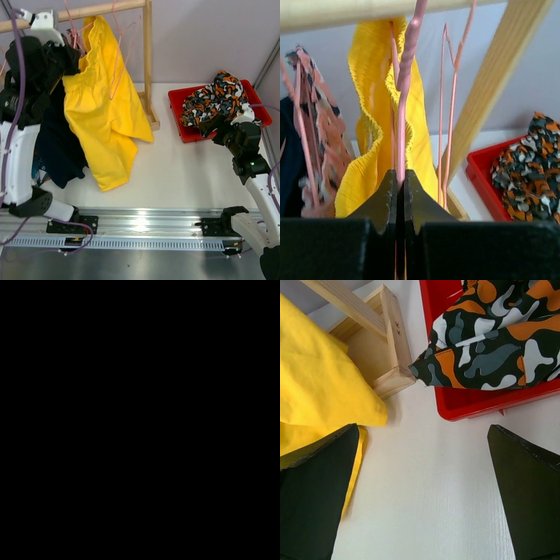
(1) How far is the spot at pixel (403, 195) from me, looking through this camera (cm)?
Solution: 10.3cm
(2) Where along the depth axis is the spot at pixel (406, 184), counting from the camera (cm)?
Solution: 11.3cm
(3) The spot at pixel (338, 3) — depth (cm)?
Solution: 17.0cm
